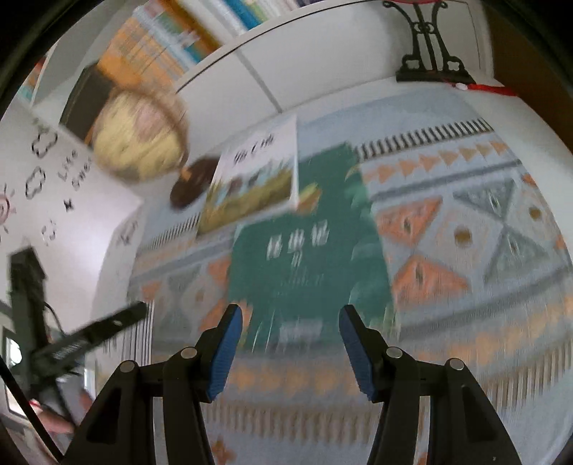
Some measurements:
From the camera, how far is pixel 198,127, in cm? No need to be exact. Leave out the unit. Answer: 40
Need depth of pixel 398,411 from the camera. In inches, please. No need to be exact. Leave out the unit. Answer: 2
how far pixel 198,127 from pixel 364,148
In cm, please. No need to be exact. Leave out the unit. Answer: 37
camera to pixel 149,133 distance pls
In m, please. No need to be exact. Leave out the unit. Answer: 0.24
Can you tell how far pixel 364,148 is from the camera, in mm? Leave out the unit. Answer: 242
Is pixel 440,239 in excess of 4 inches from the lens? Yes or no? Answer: yes
